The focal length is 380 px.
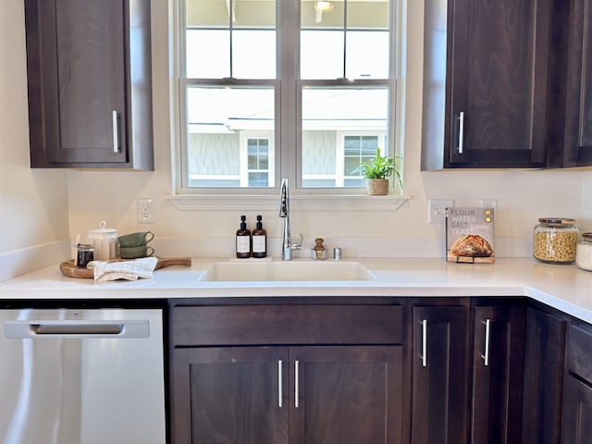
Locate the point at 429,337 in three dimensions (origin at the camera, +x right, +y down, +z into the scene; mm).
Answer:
(481, 415, 1372)

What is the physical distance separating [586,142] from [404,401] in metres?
1.22

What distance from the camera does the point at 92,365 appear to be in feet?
4.38

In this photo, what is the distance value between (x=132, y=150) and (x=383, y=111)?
4.15ft

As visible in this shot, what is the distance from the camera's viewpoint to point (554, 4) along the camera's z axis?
1593 millimetres

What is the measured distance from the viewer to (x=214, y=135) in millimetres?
2018

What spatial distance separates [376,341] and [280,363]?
1.16ft

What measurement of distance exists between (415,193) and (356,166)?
1.11 ft

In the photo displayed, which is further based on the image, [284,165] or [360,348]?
[284,165]

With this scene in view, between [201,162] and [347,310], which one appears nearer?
[347,310]

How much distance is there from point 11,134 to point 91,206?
0.50m

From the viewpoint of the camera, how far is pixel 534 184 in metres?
1.95

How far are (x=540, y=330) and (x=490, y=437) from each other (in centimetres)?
44

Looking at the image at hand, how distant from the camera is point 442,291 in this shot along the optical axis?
135cm

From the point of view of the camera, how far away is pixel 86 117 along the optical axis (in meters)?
1.59

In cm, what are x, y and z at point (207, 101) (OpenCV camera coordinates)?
(-47, -64, 201)

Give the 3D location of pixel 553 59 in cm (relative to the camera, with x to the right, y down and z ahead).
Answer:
(109, -69, 161)

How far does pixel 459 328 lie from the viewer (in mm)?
1372

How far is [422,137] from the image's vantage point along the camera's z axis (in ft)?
6.28

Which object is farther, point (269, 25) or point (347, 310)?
point (269, 25)

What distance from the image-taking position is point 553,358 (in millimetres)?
1242
